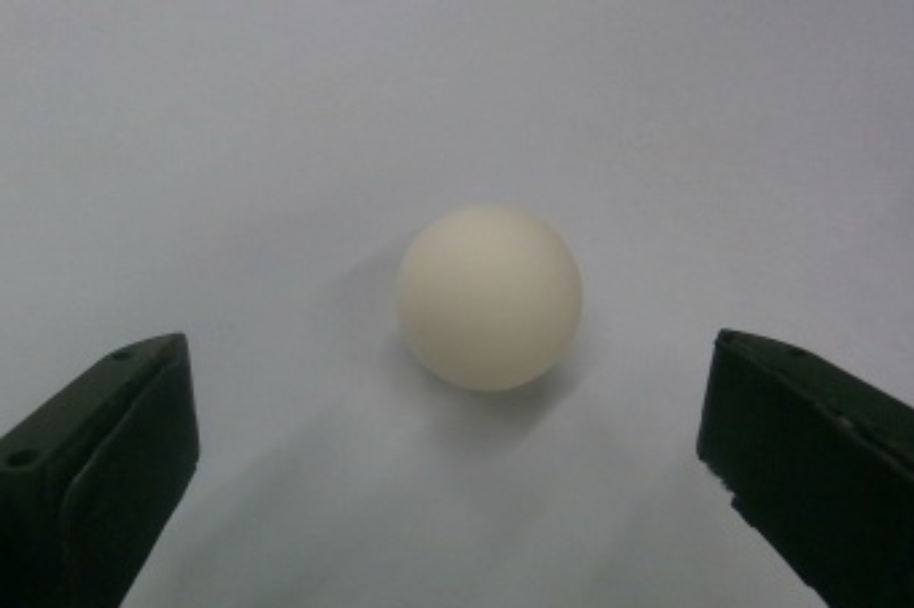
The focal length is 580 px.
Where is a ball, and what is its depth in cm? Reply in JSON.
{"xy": [490, 297], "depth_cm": 10.8}
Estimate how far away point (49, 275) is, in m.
0.14
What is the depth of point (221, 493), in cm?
11.5
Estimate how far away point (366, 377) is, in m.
0.13
